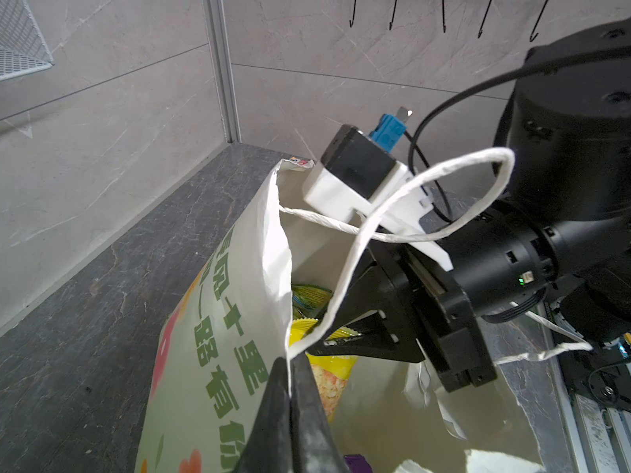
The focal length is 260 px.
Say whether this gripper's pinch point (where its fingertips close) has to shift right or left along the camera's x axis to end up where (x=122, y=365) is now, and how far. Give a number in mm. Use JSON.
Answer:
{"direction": "left", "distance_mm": 245}

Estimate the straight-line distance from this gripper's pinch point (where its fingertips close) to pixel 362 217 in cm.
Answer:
8.6

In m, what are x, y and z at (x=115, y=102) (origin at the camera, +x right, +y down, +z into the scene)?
(-0.360, -0.226, 0.437)

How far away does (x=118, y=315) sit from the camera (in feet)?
1.241

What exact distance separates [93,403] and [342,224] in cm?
37.8

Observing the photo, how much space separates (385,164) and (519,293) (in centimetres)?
11.1

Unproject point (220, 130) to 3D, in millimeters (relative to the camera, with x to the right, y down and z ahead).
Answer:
(-276, -289, 735)

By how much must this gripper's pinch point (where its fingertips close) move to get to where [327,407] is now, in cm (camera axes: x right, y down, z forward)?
(1.7, 7.2, 10.9)

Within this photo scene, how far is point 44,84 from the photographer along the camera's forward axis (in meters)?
0.338

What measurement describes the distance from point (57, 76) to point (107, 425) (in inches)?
17.74

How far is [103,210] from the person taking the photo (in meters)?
0.469

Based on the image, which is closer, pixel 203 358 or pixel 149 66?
pixel 203 358

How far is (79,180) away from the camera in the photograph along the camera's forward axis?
16.38 inches

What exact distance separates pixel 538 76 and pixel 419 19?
49.3 cm

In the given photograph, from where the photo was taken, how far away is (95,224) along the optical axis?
0.461 meters

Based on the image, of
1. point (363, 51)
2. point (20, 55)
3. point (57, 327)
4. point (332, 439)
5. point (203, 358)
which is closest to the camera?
point (332, 439)

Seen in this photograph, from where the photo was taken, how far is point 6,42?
263 millimetres

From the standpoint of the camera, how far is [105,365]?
334mm

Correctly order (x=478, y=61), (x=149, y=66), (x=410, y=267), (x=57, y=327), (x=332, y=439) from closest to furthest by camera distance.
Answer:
(x=332, y=439) → (x=410, y=267) → (x=57, y=327) → (x=149, y=66) → (x=478, y=61)

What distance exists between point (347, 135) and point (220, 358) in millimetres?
116

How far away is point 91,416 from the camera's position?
0.976 ft

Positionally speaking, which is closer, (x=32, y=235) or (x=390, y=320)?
(x=390, y=320)

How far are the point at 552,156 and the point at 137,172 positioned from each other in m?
0.622

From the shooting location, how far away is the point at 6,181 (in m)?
0.328

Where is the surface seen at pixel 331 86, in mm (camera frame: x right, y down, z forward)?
(37, -334, 623)

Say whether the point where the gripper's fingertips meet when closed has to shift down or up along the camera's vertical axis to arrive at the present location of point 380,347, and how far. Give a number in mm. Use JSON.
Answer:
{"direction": "down", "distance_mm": 24}

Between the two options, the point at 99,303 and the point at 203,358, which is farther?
the point at 99,303
